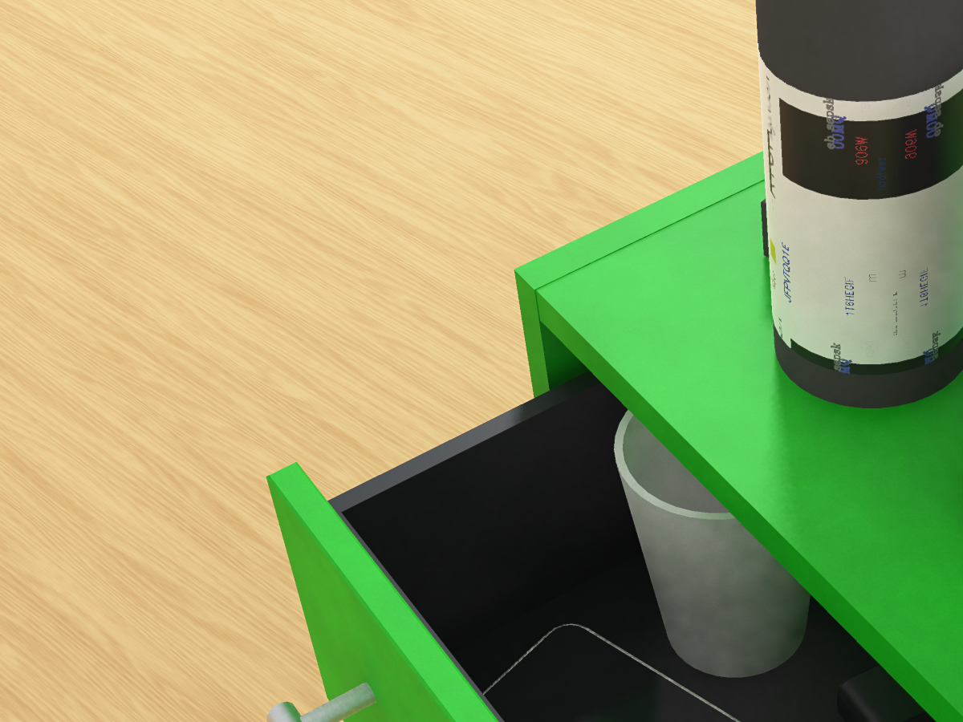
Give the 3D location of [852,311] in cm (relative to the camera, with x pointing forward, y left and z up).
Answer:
(69.6, -11.7, 1.6)

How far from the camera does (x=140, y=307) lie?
1278mm

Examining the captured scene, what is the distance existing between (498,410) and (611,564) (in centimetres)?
31.4

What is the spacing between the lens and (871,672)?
79.0cm

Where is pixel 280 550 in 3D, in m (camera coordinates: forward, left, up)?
(1.120, 0.102, -0.096)

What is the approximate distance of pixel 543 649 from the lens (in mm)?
833

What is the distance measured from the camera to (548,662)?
828mm

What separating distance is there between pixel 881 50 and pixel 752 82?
29.20 inches

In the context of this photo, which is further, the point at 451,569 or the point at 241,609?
the point at 241,609

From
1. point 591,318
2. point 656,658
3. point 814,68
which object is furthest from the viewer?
point 656,658

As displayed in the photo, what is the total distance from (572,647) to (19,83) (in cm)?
77.9

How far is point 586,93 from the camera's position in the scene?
1377mm

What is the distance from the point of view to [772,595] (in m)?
0.787

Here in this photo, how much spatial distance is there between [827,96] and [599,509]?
249 millimetres

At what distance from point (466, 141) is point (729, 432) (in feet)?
2.161

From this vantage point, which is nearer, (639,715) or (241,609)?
(639,715)

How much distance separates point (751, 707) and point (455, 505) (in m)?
0.132

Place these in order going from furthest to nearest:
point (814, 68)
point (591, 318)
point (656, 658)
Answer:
point (656, 658), point (591, 318), point (814, 68)

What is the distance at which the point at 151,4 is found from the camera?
152.0 centimetres

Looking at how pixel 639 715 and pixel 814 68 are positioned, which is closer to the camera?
pixel 814 68

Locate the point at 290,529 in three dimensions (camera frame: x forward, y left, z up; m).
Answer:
(0.762, 0.066, -0.058)

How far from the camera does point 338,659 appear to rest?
2.585 ft

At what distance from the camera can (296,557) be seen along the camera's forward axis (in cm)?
77.5
